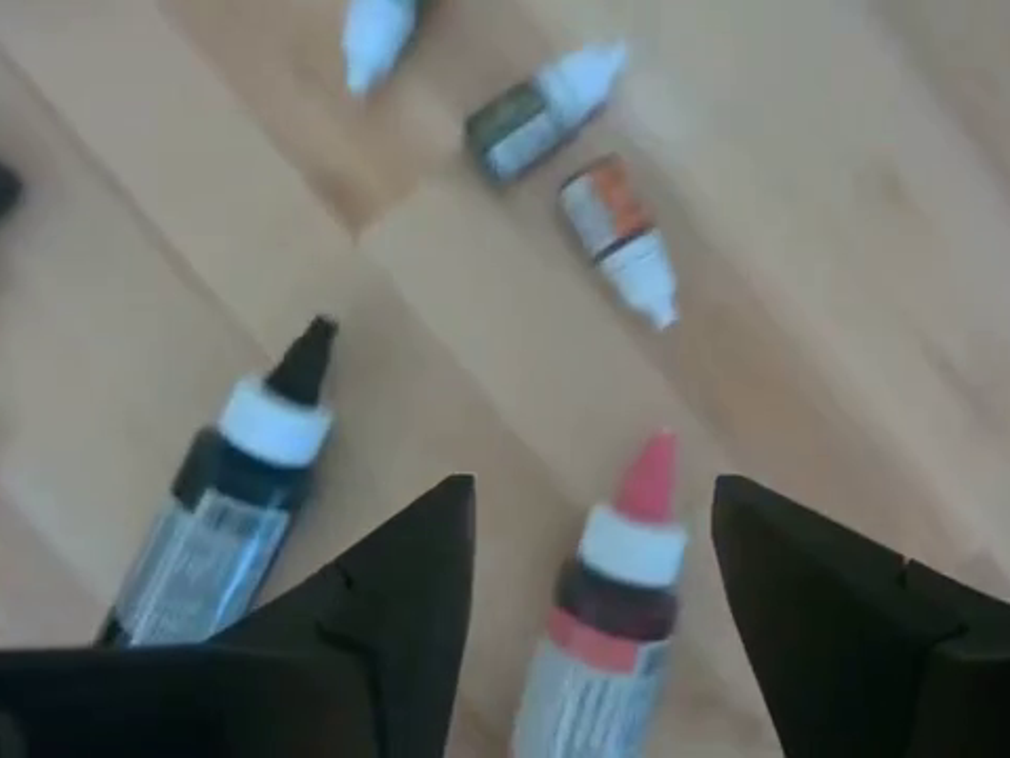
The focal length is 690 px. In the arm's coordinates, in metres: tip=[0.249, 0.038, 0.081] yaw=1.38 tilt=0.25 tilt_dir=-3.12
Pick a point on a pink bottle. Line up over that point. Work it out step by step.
Pink bottle: pixel (607, 601)
Going straight down, the gripper lands at: (583, 407)
Gap right in the picture ≈ 0.007 m
Gap up in the picture ≈ -0.046 m
Picture right, in the arm's axes = (cos(yaw), sin(yaw)) = (cos(1.38), sin(1.38)) = (0.190, 0.982)
Picture up, in the arm's axes = (-sin(yaw), cos(yaw)) = (-0.982, 0.190)
Move = gap right · picture right + gap up · picture up = 0.007 · (0.190, 0.982) + (-0.046) · (-0.982, 0.190) = (0.047, -0.002) m
Target = tip + move = (0.249, 0.038) + (0.047, -0.002) = (0.296, 0.036) m
Distance to move = √(0.047² + (-0.002)²) = 0.047 m
Lined up before the move (within 0.02 m)? 0.047 ≥ 0.02, so no
